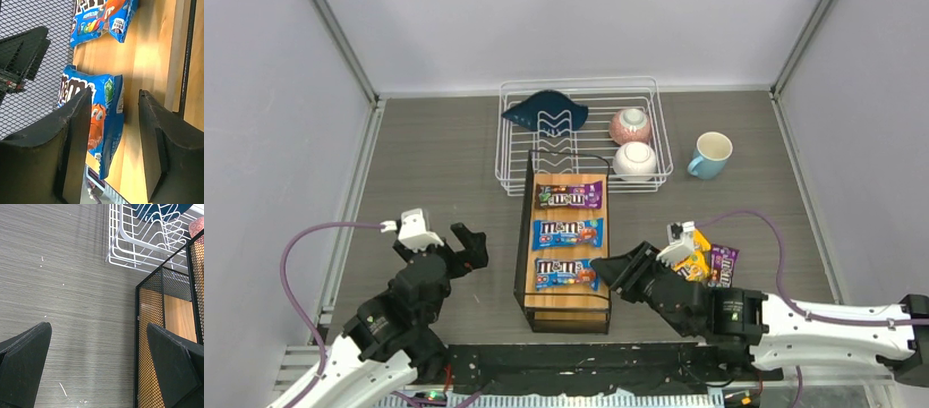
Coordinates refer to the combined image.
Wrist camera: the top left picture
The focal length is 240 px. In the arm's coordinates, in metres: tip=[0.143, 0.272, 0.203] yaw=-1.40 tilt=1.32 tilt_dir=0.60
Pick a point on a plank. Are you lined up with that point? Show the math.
Plank: at (157, 12)
Where the gripper would land if lowered vertically: (113, 96)
Gap right in the image ≈ 0.018 m
Gap up in the image ≈ 0.054 m
Image right, in the arm's axes = (cos(yaw), sin(yaw)) = (cos(-1.40), sin(-1.40)) = (0.170, -0.985)
Image up, in the arm's axes = (-sin(yaw), cos(yaw)) = (0.985, 0.170)
Move = gap right * image right + gap up * image up = 0.018 * (0.170, -0.985) + 0.054 * (0.985, 0.170) = (0.056, -0.009) m
Target = tip + move = (0.143, 0.272) + (0.056, -0.009) = (0.199, 0.263) m
Distance to move = sqrt(0.056^2 + (-0.009)^2) = 0.057 m
Lined up (within 0.02 m)? 0.057 >= 0.02, so no
